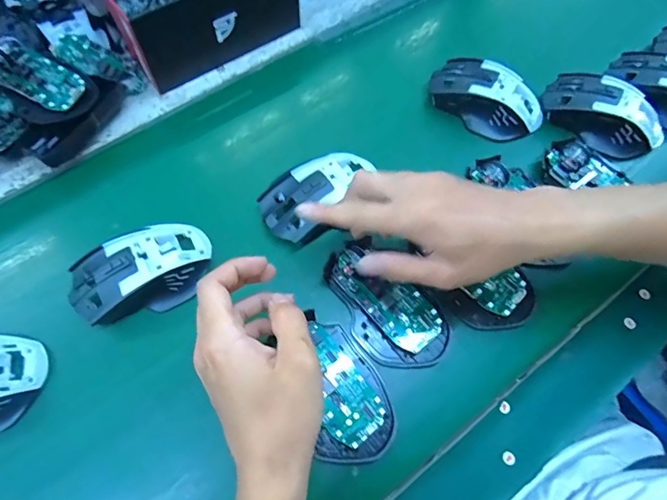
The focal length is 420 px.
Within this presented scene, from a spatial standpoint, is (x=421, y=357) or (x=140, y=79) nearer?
(x=421, y=357)

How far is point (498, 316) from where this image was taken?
353 mm

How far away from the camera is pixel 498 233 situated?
0.278 m

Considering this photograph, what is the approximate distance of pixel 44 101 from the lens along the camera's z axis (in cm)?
38.9

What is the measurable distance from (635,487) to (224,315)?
0.373 metres

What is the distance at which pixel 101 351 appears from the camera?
328 mm

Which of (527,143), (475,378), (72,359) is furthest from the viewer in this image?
(527,143)

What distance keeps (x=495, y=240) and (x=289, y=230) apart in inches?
6.52

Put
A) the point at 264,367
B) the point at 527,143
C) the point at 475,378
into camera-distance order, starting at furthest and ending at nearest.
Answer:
1. the point at 527,143
2. the point at 475,378
3. the point at 264,367

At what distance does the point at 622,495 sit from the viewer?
0.361 meters

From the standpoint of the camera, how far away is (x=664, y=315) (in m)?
0.370

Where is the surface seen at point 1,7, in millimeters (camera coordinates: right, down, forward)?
(-366, -268, 439)

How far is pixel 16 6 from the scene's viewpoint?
0.440 m

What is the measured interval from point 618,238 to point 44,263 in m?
0.447

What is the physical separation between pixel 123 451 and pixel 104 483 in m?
0.023

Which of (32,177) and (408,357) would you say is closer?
(408,357)

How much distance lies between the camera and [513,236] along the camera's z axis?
0.915 ft

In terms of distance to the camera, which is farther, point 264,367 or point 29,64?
point 29,64

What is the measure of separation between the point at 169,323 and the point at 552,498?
0.375m

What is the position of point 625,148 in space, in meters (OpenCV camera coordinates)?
(0.282, -0.098, 0.427)

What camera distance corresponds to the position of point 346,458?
30.3cm

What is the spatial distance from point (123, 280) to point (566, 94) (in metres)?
0.456

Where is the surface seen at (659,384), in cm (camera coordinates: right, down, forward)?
(50.6, 21.1, 68.8)
